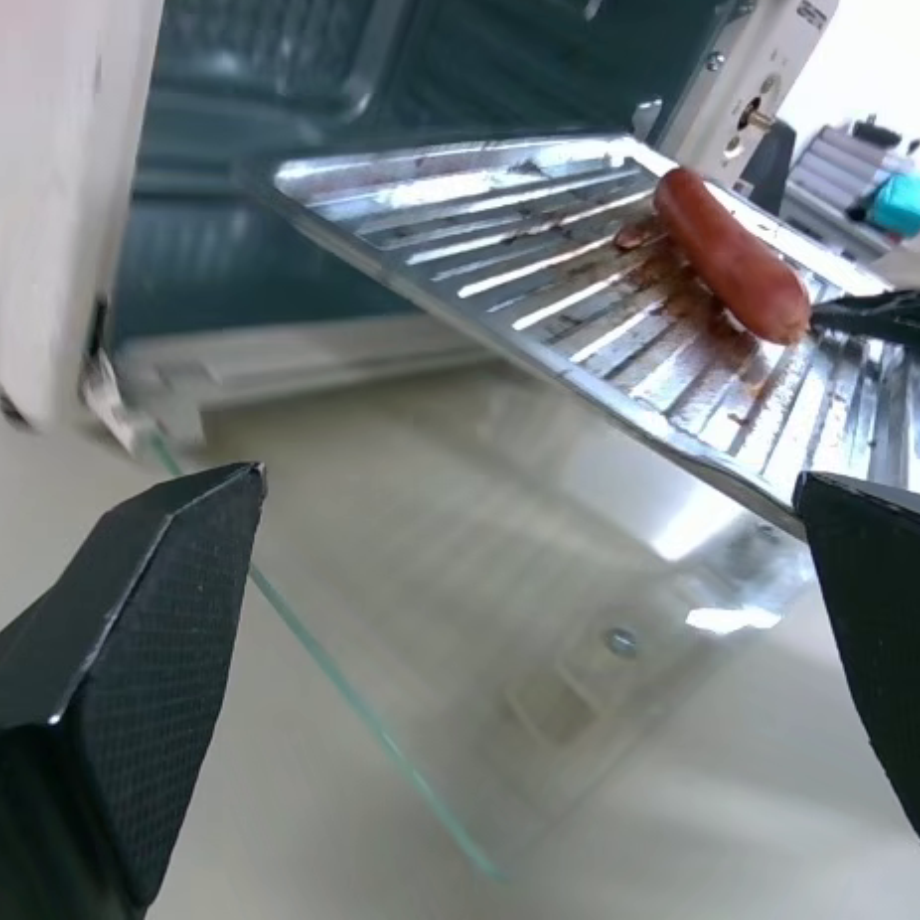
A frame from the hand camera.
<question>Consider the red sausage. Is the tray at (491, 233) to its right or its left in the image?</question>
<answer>left</answer>
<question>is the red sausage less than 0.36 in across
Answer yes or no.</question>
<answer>No</answer>
